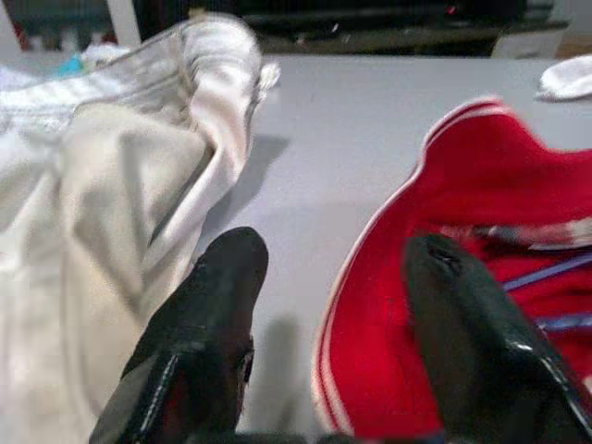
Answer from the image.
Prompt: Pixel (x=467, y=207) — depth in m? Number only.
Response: 0.196

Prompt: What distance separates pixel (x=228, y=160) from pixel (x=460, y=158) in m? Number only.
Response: 0.133

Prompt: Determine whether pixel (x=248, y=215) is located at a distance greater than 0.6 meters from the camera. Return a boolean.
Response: false

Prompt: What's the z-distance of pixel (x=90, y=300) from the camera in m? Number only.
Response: 0.125

